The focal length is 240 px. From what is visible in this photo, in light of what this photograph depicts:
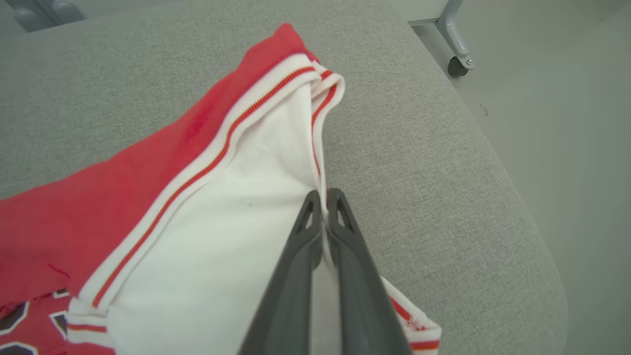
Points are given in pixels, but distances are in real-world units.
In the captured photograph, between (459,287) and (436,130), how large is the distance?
0.462 ft

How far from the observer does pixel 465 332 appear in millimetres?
176

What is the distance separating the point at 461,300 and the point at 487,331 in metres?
0.03

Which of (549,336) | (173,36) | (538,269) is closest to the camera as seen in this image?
(549,336)

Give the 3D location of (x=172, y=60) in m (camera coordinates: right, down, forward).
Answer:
(-0.134, -0.110, 0.225)

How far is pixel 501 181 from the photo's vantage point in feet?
0.76

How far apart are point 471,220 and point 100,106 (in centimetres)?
33.0

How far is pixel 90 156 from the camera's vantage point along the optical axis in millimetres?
180

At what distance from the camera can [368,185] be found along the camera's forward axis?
0.20m

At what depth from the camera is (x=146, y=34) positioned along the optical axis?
237 millimetres

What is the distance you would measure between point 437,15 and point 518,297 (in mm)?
829

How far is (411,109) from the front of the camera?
0.797 feet

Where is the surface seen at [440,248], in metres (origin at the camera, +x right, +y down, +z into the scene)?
(0.102, 0.058, 0.195)

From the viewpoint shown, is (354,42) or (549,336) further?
(354,42)

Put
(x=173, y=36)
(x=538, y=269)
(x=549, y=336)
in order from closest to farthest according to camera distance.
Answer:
(x=549, y=336) → (x=538, y=269) → (x=173, y=36)

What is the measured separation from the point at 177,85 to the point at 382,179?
0.20 m

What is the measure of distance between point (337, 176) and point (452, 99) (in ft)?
0.55

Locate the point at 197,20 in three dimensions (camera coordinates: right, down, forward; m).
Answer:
(-0.124, -0.166, 0.254)

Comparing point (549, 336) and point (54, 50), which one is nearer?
point (549, 336)

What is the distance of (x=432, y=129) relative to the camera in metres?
0.24

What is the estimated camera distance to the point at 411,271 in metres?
0.18

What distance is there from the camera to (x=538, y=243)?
0.21 m
